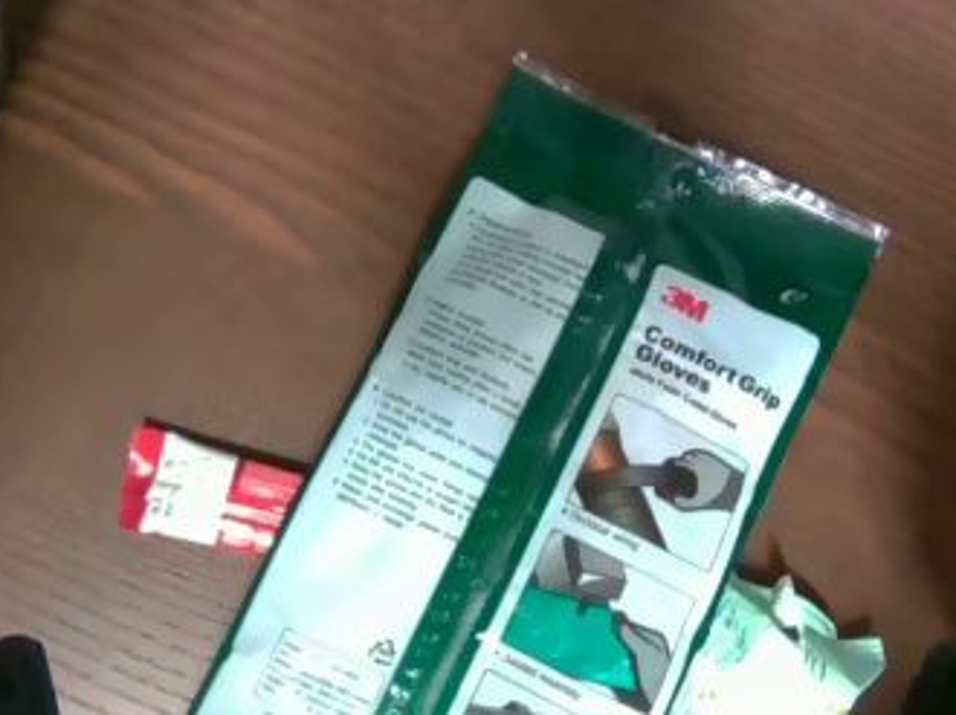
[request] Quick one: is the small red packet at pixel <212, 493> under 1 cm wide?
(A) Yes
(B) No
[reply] B
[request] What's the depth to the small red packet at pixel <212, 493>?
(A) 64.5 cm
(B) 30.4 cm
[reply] B
